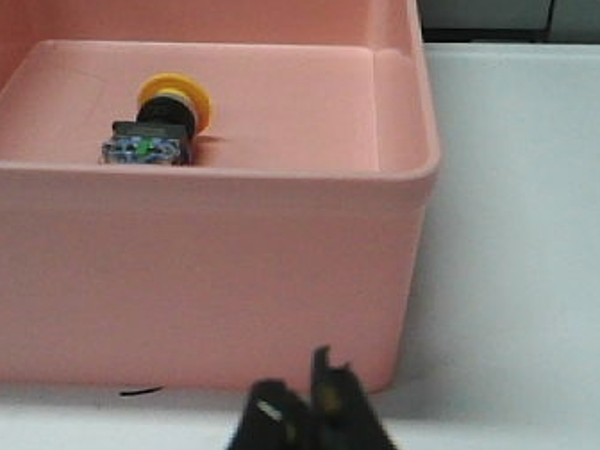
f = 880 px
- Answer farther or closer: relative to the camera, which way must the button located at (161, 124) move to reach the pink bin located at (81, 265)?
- Closer
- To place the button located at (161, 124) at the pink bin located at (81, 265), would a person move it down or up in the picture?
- Down
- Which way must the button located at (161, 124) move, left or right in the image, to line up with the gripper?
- Right
